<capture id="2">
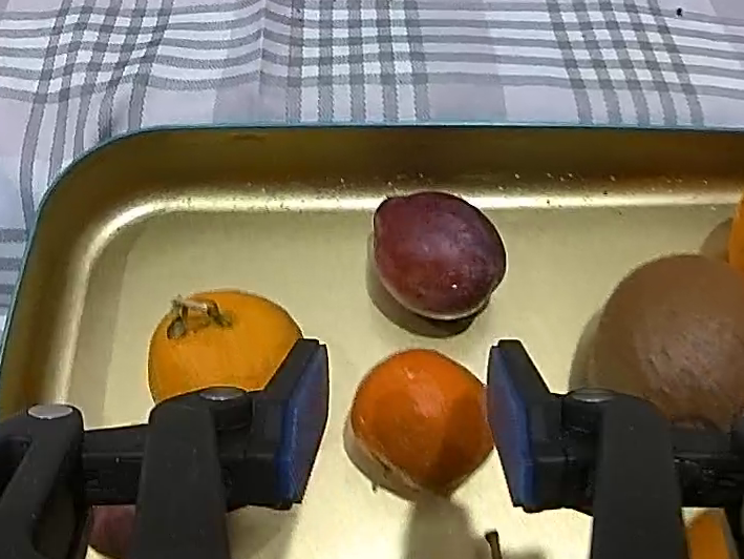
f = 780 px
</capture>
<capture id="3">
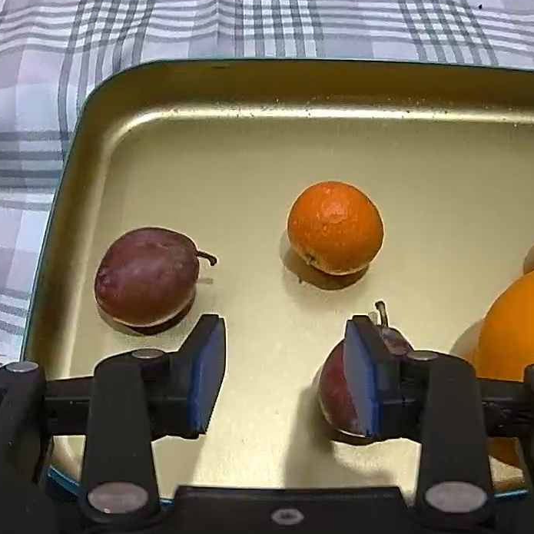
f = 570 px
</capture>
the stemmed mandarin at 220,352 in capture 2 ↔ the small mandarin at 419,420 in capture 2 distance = 5 cm
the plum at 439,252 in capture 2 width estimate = 4 cm
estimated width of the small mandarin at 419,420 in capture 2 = 4 cm
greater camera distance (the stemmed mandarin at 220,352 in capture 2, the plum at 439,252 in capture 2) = The plum
